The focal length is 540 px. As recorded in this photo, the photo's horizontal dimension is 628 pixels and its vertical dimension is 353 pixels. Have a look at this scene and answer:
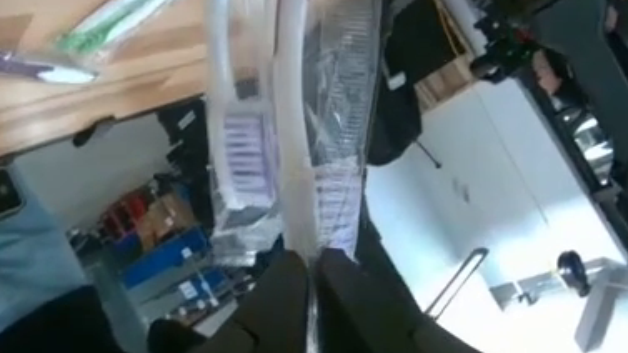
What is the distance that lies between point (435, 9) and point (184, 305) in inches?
153.38

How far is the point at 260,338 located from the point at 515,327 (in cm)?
486.0

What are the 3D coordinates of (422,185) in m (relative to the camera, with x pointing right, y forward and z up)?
(0.946, 4.910, -0.082)

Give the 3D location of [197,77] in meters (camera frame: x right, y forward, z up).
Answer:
(-0.137, 0.621, 0.116)

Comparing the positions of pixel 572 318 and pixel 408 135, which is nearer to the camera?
pixel 408 135

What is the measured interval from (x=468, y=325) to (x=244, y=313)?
4.846 metres

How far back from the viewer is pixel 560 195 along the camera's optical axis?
456.9cm

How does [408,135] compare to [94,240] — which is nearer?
[408,135]

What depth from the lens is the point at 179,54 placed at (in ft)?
1.677

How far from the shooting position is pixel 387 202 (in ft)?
16.402

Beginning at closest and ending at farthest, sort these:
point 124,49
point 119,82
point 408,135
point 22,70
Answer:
point 22,70, point 124,49, point 119,82, point 408,135

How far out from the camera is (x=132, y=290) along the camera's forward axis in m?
5.855

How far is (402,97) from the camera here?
312.6cm

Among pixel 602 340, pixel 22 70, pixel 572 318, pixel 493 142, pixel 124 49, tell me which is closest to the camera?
pixel 22 70

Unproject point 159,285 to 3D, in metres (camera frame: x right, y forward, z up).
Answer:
(-1.720, 5.833, -1.207)

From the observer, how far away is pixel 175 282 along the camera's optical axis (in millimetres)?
5803

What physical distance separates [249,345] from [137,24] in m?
0.343

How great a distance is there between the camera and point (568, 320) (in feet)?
13.825

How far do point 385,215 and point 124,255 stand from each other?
9.663 feet

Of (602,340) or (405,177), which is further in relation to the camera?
(405,177)

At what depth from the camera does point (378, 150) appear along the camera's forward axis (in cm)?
322.4

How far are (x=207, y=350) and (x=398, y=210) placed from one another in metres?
4.980

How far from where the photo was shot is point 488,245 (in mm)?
4781
